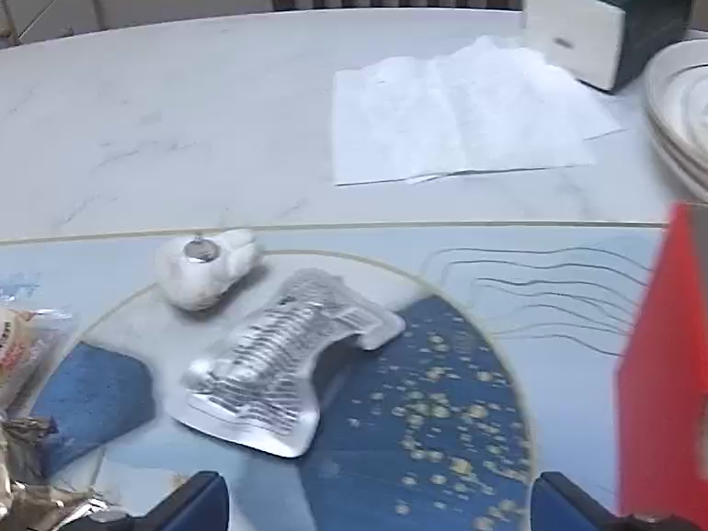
| the white plush charm at 195,267 aperture needed (m) | 0.05 |
| the silver foil pouch at 251,392 depth (m) | 0.31 |
| farther item, the box at 604,31 vs the white plush charm at 195,267 | box |
